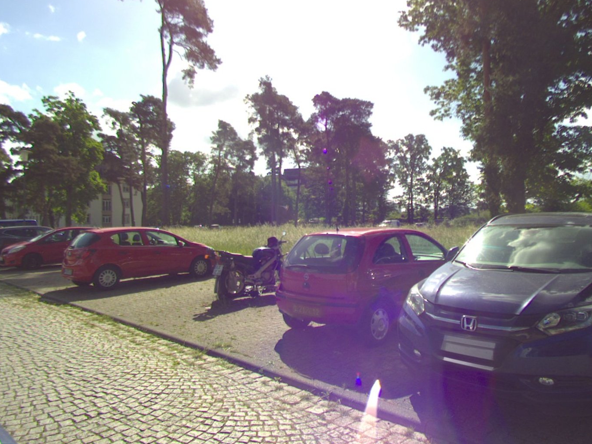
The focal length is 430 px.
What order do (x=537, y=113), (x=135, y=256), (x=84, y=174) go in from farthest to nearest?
1. (x=84, y=174)
2. (x=537, y=113)
3. (x=135, y=256)

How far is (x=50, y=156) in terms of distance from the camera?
4753 centimetres

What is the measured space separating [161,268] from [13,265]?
25.8 ft

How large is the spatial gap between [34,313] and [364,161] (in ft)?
179

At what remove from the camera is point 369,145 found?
5640cm

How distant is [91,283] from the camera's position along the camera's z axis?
412 inches

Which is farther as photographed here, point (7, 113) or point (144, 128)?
point (144, 128)

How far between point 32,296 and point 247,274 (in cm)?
596

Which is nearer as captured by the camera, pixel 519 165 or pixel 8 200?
pixel 519 165

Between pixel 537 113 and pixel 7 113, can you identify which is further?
pixel 7 113

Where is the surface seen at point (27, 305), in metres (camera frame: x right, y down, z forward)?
(-5.70, 1.72, 9.80)

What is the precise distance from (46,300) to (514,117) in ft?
65.9

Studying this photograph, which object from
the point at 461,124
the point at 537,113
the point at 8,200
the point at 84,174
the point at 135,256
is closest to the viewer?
the point at 135,256

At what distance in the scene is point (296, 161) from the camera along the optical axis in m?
63.5

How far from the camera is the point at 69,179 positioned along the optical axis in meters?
50.1

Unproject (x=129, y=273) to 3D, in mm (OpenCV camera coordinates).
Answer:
(-4083, 1237, 11083)

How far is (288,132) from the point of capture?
5884 cm

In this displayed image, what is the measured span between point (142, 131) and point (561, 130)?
160 ft

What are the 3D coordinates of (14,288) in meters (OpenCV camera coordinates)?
(-7.65, 1.78, 12.59)

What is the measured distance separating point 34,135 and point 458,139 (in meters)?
42.9

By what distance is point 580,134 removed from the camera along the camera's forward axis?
2492 centimetres

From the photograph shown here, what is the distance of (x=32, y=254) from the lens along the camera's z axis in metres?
16.5

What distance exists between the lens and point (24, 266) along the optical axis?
53.6ft
